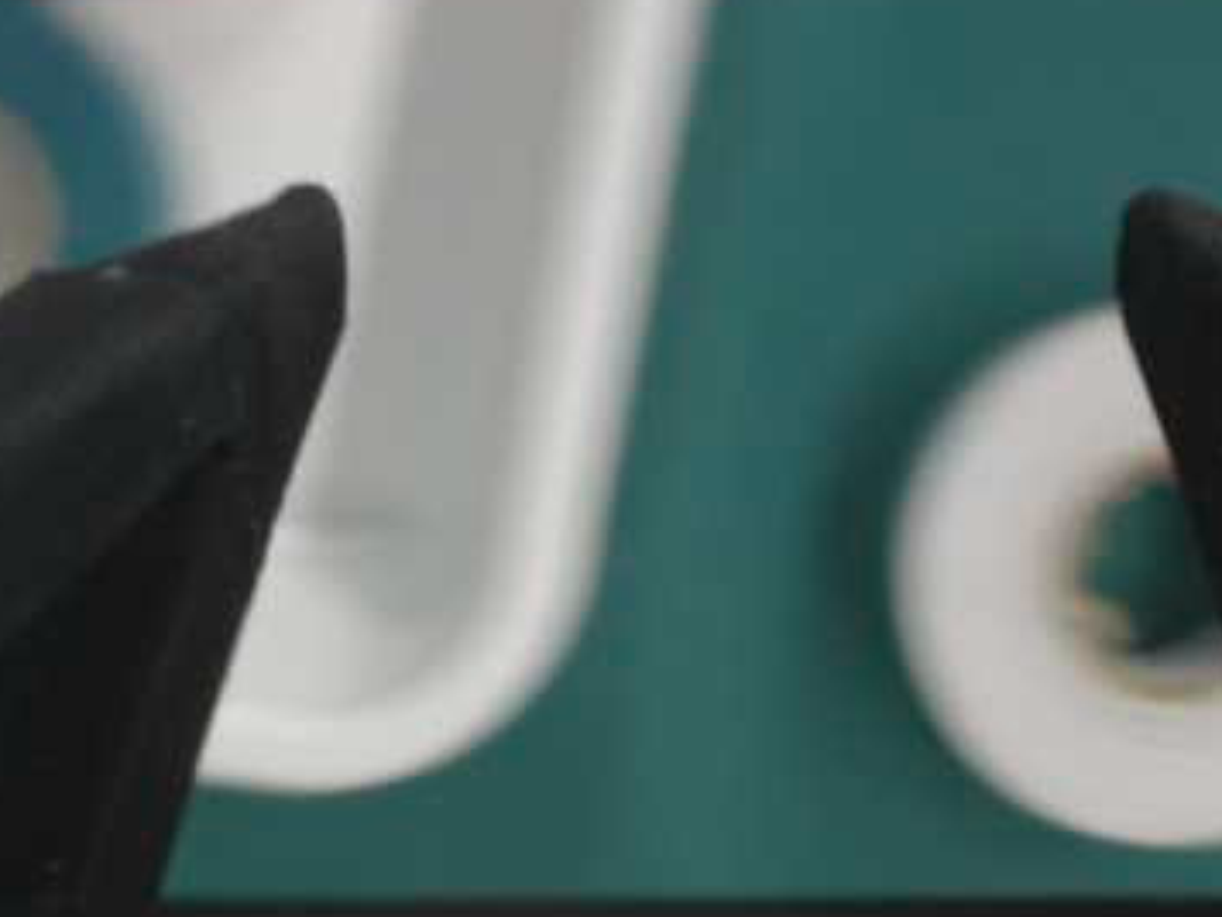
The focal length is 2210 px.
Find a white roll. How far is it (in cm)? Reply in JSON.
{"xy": [1124, 746], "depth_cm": 31.5}
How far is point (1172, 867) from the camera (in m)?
0.333
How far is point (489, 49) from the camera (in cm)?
33.4
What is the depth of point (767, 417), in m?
0.334
